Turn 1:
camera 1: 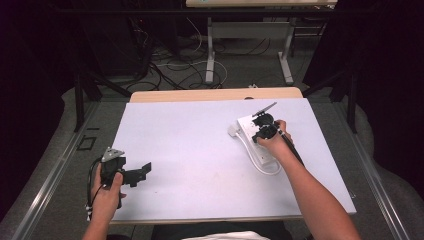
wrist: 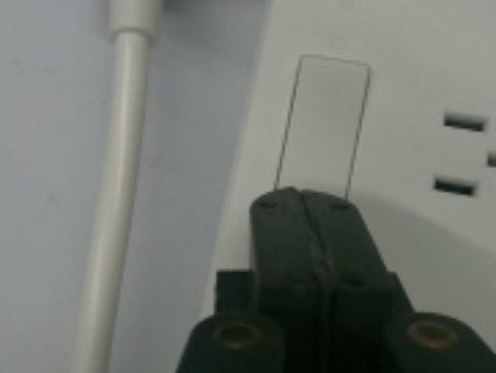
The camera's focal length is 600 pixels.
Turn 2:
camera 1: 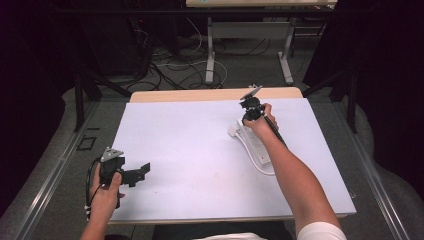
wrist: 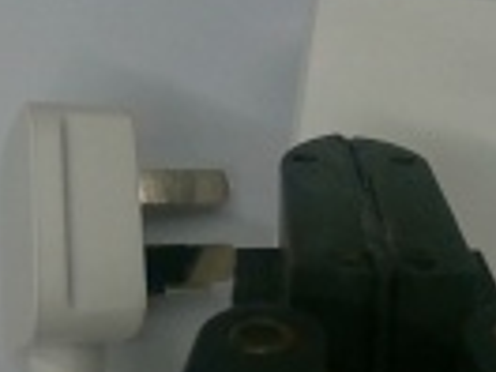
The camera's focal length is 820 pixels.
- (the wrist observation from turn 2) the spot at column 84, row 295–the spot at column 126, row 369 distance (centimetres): 4
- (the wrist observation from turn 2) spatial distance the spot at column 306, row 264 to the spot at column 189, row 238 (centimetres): 7
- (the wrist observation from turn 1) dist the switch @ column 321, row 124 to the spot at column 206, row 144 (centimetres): 4
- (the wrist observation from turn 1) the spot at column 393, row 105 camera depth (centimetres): 11
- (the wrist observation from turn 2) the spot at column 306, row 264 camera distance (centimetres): 8
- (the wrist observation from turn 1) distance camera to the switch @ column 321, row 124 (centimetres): 12
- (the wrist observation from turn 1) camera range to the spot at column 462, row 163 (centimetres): 11
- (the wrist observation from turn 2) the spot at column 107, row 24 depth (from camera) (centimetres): 16
